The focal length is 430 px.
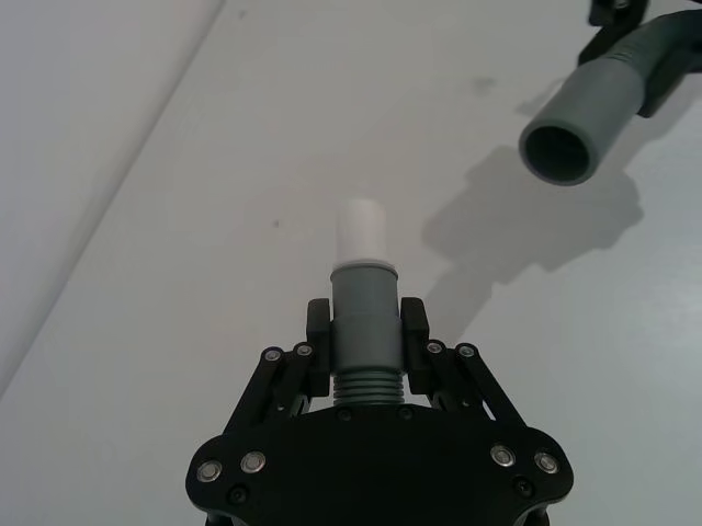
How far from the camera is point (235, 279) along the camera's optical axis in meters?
0.255

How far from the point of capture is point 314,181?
0.289m

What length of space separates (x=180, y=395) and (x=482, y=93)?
0.280 m

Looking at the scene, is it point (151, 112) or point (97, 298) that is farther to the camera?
point (151, 112)

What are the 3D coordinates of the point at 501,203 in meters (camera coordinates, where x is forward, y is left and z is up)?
(0.260, -0.092, 0.037)

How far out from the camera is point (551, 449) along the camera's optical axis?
0.097 m

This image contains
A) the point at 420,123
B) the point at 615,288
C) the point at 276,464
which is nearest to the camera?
the point at 276,464

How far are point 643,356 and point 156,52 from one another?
0.418 meters

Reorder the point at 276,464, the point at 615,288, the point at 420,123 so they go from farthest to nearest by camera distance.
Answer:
the point at 420,123, the point at 615,288, the point at 276,464

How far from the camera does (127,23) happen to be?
337 mm

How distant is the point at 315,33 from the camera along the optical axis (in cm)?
38.5

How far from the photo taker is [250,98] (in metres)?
0.346

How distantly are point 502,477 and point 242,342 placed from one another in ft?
0.551

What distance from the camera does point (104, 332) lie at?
0.807 ft

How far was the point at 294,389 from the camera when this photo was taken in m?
0.122

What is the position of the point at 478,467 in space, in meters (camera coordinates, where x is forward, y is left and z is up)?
(0.093, -0.028, -0.044)

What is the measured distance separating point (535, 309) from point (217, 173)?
0.224m

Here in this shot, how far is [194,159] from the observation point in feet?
1.033

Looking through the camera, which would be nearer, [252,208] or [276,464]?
[276,464]

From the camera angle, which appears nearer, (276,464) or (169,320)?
(276,464)

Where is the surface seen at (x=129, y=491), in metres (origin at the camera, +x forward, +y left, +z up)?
(0.199, 0.102, -0.106)

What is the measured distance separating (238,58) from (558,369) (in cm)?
35.0

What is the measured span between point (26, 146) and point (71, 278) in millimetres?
88
